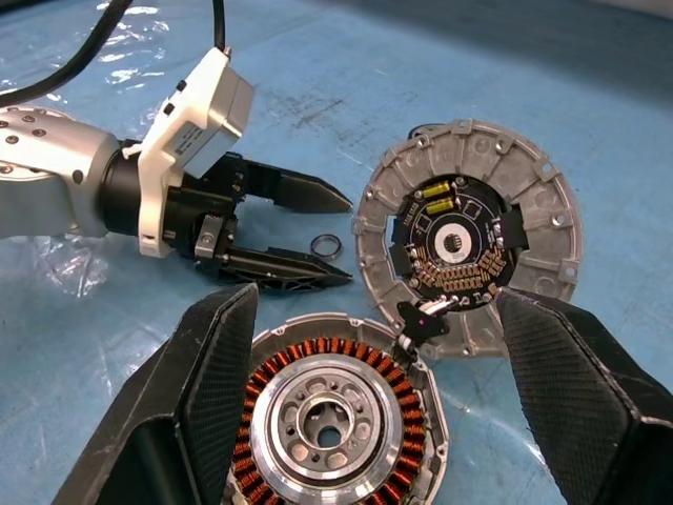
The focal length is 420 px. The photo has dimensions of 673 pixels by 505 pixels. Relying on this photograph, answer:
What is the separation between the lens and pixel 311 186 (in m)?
0.265

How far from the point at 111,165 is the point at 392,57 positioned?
30.9 cm

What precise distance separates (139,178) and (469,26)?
16.09 inches

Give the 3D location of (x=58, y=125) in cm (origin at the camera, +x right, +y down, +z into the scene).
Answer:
(-13.4, -6.3, 20.4)

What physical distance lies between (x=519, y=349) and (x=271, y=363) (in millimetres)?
111

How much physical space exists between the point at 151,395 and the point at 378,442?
11.5cm

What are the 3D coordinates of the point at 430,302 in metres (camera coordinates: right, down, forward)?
(0.040, 0.019, 0.166)

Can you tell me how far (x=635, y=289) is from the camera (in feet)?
0.736

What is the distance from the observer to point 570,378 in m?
0.073

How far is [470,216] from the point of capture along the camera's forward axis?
0.504 ft

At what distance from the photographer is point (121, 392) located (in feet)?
0.204

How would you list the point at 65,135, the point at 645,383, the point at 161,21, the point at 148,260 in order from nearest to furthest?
1. the point at 645,383
2. the point at 65,135
3. the point at 148,260
4. the point at 161,21

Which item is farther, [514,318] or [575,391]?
[514,318]

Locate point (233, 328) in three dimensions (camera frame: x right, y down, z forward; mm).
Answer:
(-19, 15, 83)

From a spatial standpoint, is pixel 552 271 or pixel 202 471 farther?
pixel 552 271

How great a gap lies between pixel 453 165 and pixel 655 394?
0.106 metres

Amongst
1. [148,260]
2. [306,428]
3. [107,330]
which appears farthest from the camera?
[148,260]

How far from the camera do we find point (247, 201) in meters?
0.288

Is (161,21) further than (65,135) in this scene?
Yes

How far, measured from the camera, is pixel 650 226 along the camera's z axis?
25.2 cm

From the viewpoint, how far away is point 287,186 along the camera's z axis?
263 millimetres

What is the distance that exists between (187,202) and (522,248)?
0.501 feet

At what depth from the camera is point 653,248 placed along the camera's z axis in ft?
0.791
